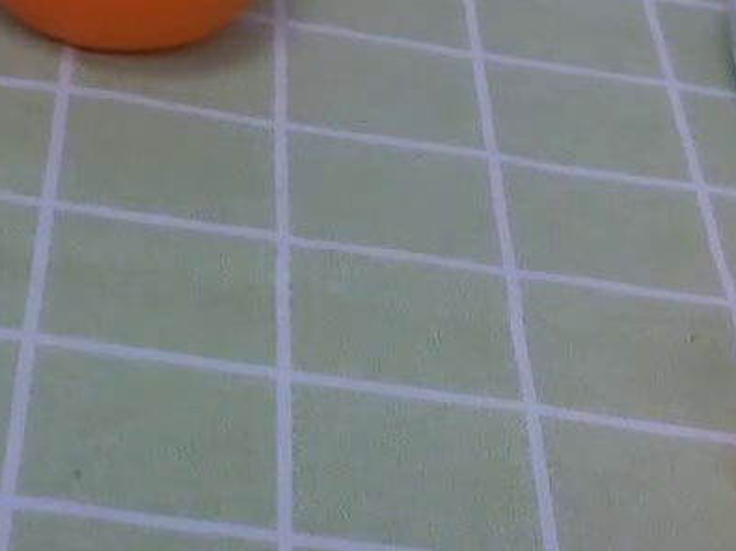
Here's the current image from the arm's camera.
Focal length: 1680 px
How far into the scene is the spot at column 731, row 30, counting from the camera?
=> 16.4 inches
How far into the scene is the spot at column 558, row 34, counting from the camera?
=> 16.7 inches
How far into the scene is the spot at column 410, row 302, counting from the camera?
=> 13.2 inches
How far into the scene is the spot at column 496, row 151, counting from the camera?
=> 15.0 inches
